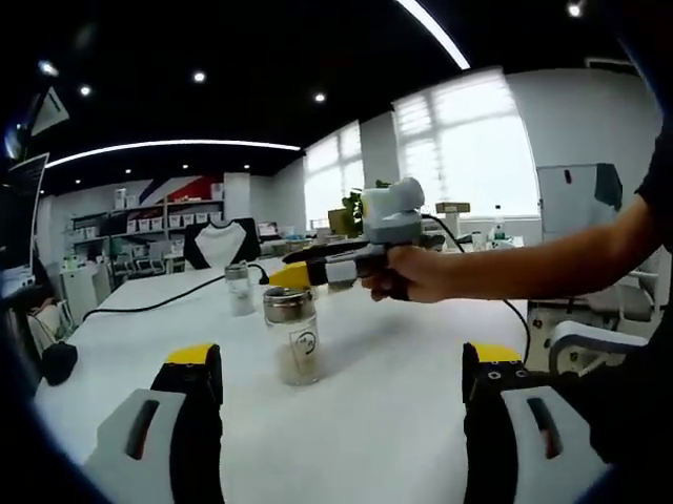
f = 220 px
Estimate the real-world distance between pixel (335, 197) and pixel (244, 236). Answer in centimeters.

About 273.8cm.

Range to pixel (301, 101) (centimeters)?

About 281.8cm.

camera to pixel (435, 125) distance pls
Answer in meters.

About 2.215m.

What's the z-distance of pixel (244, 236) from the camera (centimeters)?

About 116.8cm.

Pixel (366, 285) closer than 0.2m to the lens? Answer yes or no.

No.

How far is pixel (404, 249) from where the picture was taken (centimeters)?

About 23.8cm.

